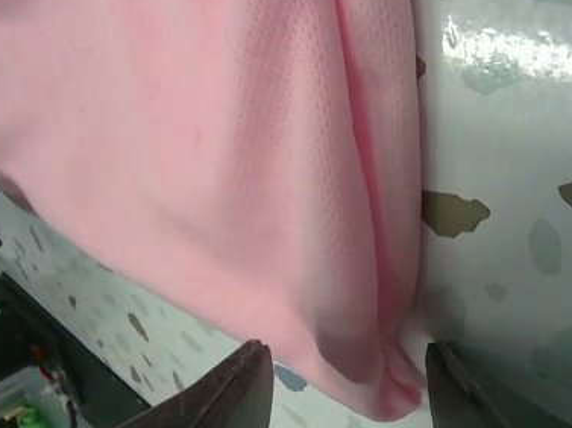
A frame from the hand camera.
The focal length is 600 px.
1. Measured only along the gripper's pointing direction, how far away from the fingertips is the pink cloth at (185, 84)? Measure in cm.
5.3 centimeters from the fingertips.
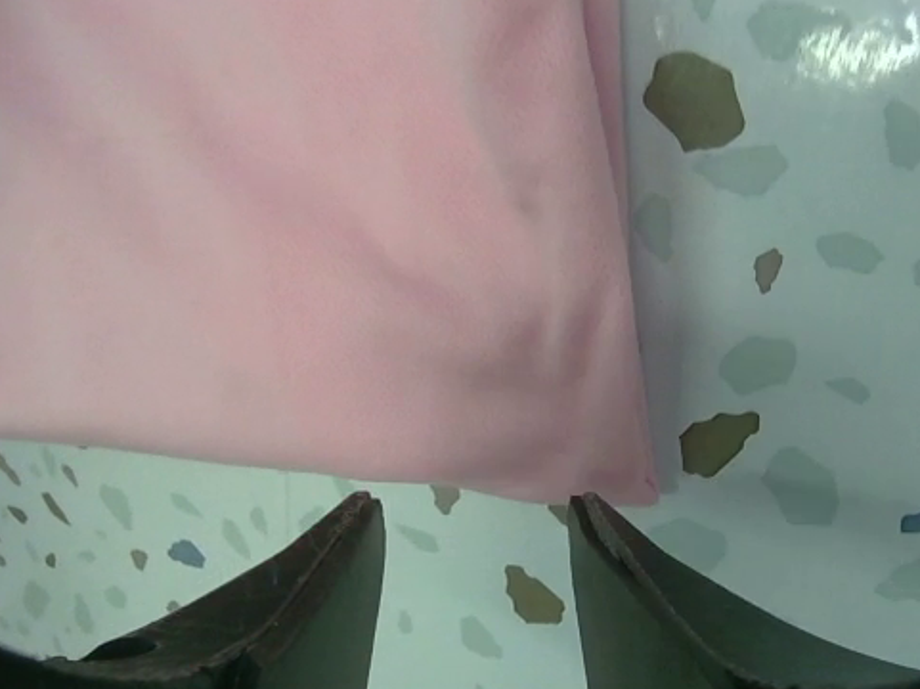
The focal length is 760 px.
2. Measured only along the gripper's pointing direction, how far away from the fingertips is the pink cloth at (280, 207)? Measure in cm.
8.1 centimeters from the fingertips.
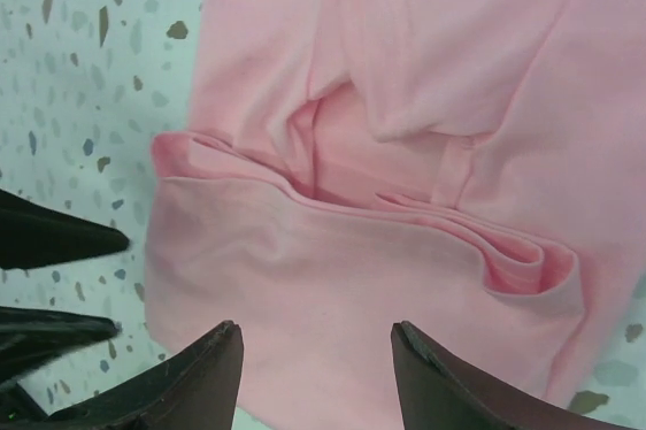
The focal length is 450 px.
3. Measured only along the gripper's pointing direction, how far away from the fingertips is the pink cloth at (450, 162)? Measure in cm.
8.4 centimeters from the fingertips.
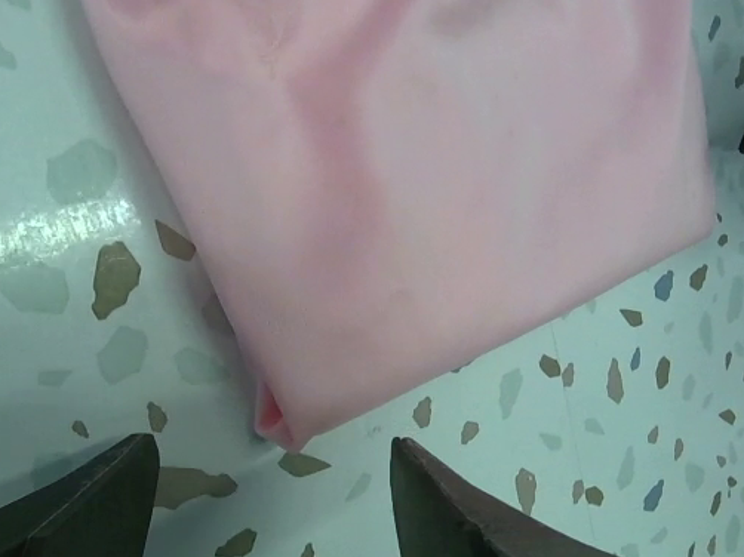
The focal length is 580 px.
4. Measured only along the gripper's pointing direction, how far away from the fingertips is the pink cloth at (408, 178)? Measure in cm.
7.0 centimeters from the fingertips.
